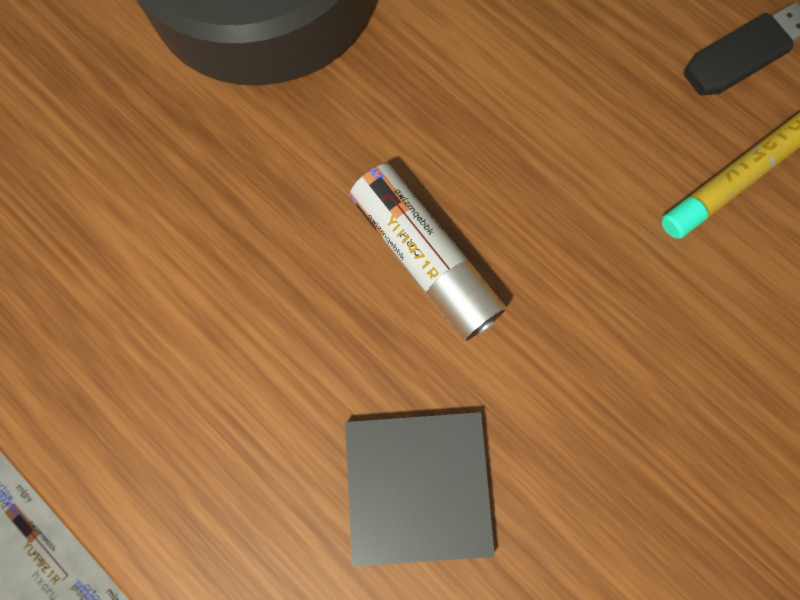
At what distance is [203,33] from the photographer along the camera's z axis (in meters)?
0.23

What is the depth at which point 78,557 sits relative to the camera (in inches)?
38.45

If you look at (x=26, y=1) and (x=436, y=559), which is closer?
(x=436, y=559)

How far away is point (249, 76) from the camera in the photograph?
0.813 feet

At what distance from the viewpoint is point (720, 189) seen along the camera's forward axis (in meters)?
0.23

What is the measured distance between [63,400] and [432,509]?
132 mm

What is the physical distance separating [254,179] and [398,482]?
0.395ft

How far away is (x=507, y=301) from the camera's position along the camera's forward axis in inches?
9.31

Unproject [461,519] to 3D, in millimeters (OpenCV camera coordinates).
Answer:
(20, 70, 216)

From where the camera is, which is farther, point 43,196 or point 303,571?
point 43,196

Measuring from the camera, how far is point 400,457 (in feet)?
0.72

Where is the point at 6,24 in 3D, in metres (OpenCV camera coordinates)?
(-0.156, -0.109, 0.268)

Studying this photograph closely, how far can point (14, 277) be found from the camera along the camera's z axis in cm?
24.5

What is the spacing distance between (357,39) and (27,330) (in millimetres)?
162

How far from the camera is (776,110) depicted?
0.25m

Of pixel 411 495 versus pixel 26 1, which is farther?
pixel 26 1

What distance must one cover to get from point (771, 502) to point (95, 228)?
251mm

